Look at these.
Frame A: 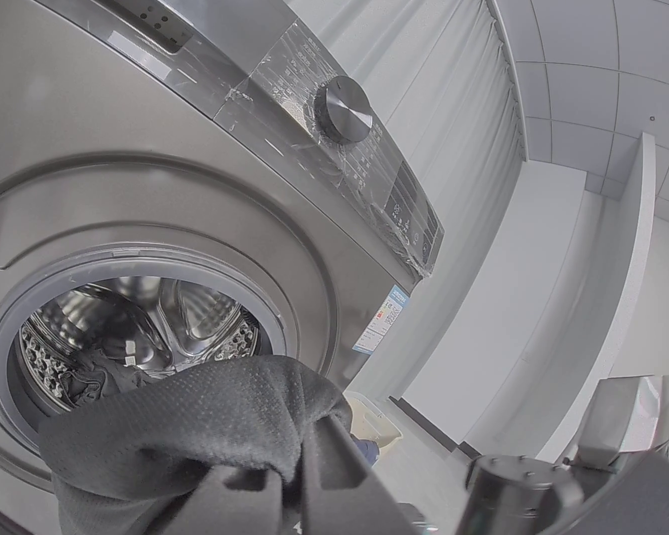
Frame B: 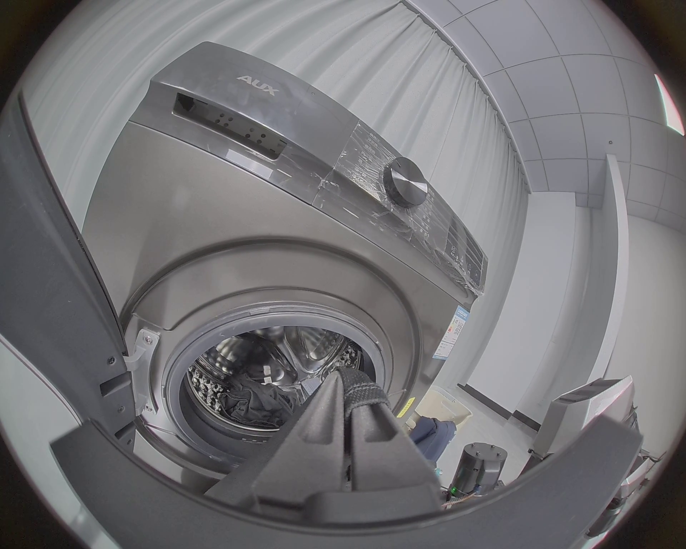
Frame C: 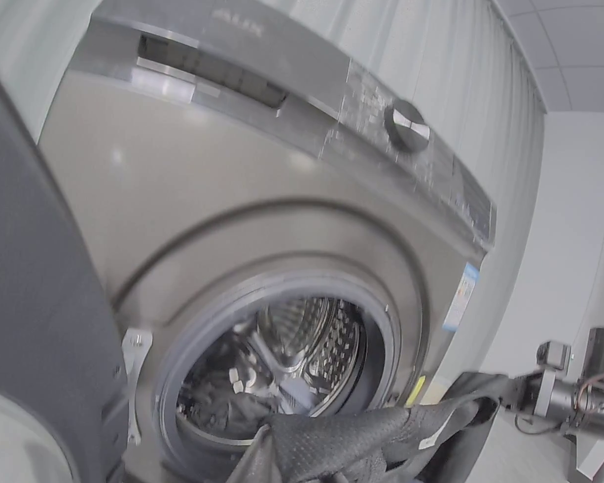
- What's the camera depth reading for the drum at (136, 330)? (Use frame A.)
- approx. 0.47 meters
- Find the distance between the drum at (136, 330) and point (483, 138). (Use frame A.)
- approx. 2.14 meters
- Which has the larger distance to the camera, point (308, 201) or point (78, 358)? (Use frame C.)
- point (308, 201)
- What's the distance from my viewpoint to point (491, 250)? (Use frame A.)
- approx. 2.37 meters
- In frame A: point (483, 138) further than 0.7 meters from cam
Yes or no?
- yes
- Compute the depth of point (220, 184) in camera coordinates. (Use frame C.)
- approx. 0.19 meters
